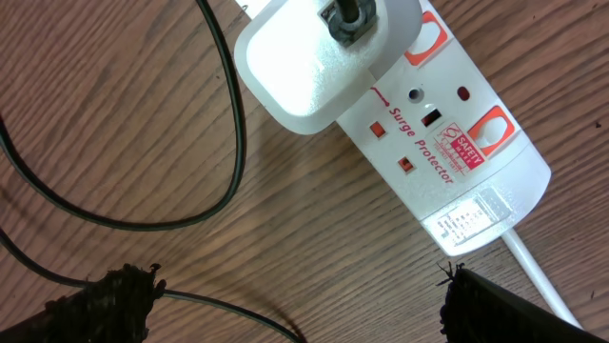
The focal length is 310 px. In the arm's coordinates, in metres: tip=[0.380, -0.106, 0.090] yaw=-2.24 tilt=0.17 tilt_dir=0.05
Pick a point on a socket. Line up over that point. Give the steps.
Socket: pixel (448, 143)
Going straight down, the gripper lands at: (320, 181)
Error right in the image ≈ 0.061 m
Error up in the image ≈ 0.031 m
Image right, in the arm's axes = (cos(yaw), sin(yaw)) = (cos(-2.24), sin(-2.24)) = (-0.620, -0.784)
Image up, in the arm's axes = (-sin(yaw), cos(yaw)) = (0.784, -0.620)
Move = error right · image right + error up · image up = 0.061 · (-0.620, -0.784) + 0.031 · (0.784, -0.620) = (-0.014, -0.067) m
New position = tip + move = (0.380, -0.106) + (-0.014, -0.067) = (0.366, -0.173) m
Length of the move = √((-0.014)² + (-0.067)²) = 0.068 m
Lined up already (within 0.02 m)? 0.068 ≥ 0.02, so no
